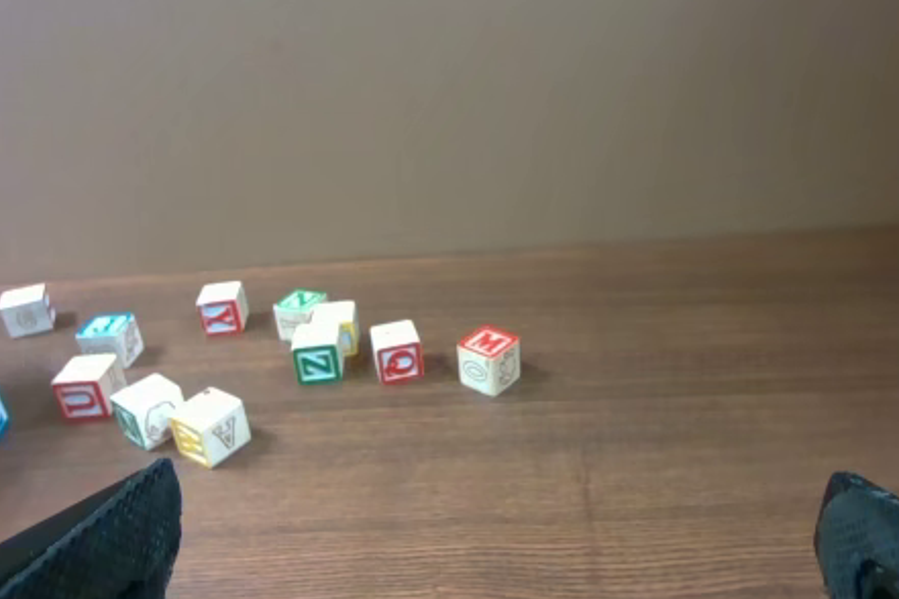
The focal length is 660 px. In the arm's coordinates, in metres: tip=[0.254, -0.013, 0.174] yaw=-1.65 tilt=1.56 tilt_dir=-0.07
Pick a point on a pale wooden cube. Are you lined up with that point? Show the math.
Pale wooden cube: at (208, 422)
Spot straight below the gripper: below the image
Offset right in the image: about -0.171 m
Offset up in the image: about 0.223 m
Image right, in the arm's axes = (cos(yaw), sin(yaw)) = (cos(-1.65), sin(-1.65)) = (-0.079, -0.997)
Image up, in the arm's axes = (-sin(yaw), cos(yaw)) = (0.997, -0.079)
Move = offset right * image right + offset up * image up = -0.171 * (-0.079, -0.997) + 0.223 * (0.997, -0.079) = (0.236, 0.153) m
New position = tip + move = (0.254, -0.013) + (0.236, 0.153) = (0.490, 0.140) m
Distance to move = sqrt(0.236^2 + 0.153^2) = 0.281 m
Lined up (within 0.02 m)? 0.281 >= 0.02, so no
